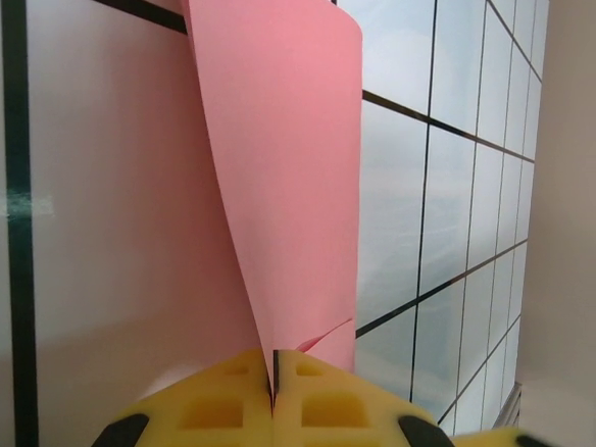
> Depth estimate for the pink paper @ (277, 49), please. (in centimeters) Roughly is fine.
12
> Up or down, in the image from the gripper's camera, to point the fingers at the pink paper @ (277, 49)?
up
